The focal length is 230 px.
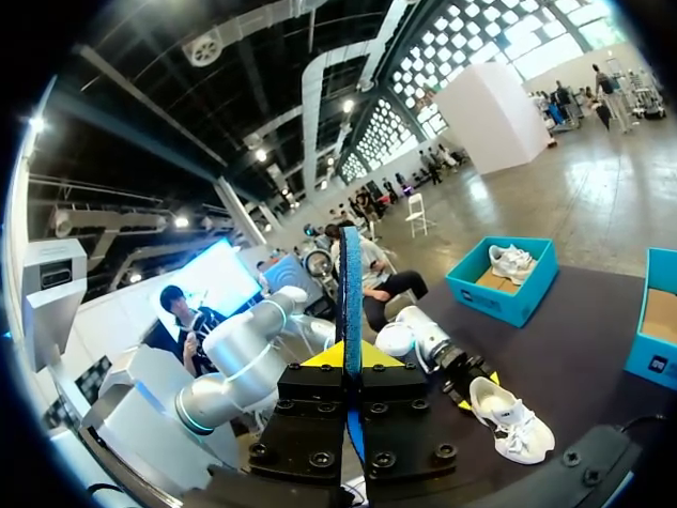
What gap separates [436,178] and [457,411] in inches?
298.66

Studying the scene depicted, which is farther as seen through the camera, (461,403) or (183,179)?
(183,179)

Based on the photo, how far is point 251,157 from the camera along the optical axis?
610.5 cm

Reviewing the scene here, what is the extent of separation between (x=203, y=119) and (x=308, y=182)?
4339mm

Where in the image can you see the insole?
(350, 275)

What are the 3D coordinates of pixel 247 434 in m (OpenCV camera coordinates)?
(-1.158, 2.165, 1.907)

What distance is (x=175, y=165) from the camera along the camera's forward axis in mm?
4023

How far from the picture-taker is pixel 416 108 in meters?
6.052

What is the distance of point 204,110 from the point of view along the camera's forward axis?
11.798 ft

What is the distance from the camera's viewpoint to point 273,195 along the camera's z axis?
24.923 feet

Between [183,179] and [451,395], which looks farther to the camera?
[183,179]

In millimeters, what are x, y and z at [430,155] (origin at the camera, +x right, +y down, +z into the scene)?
(3081, -3395, 6712)

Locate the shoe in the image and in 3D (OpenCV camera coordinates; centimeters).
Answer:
[512,419], at (35.3, 34.4, 26.0)

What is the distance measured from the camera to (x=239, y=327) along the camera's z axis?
0.398 meters

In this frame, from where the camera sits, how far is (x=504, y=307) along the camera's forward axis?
55.3cm

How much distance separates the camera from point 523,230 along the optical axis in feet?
6.812

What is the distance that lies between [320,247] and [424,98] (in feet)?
19.876

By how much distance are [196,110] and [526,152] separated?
7548mm
